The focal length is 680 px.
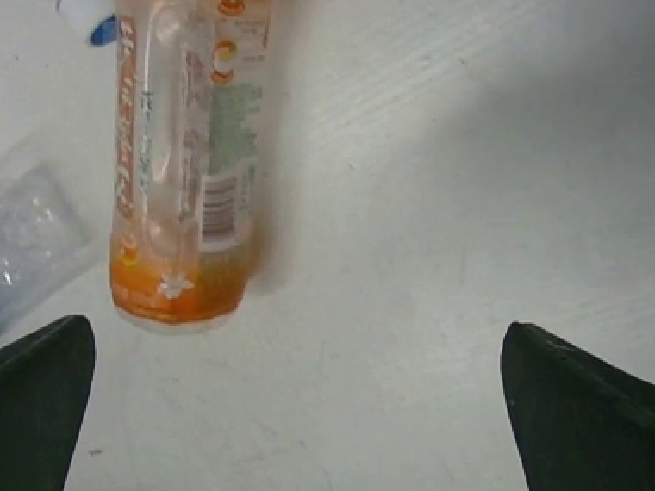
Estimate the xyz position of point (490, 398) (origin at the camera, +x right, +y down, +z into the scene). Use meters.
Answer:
(0.076, 0.072, 0.320)

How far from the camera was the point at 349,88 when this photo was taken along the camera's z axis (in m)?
0.299

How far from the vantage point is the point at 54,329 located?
0.129 m

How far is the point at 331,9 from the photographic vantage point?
29.2 centimetres

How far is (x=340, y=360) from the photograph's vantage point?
34.2 centimetres

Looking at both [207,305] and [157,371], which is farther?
[157,371]

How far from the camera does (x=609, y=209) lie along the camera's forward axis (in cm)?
27.8

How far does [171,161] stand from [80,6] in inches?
3.09

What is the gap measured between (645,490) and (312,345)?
26.2 centimetres

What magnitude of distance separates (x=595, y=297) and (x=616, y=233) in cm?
2.9

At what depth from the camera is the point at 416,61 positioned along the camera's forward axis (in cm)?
28.6

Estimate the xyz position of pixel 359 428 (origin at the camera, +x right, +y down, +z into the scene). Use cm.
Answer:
(1.6, 9.4, 35.0)

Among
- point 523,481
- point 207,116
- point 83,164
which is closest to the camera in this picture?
point 207,116

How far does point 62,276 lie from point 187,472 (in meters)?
0.137

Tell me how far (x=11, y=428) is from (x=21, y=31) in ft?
0.994

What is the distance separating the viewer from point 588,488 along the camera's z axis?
4.13 inches

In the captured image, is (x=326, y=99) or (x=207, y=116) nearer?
(x=207, y=116)

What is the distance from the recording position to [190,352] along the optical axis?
14.69 inches

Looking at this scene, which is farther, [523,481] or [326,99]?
[523,481]

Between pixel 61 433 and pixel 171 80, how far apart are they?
164 millimetres

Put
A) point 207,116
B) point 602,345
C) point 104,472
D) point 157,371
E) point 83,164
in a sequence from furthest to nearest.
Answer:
1. point 104,472
2. point 157,371
3. point 83,164
4. point 602,345
5. point 207,116

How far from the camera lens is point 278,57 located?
0.306m

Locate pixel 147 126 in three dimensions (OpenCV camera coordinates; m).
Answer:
(-0.071, -0.047, 0.266)
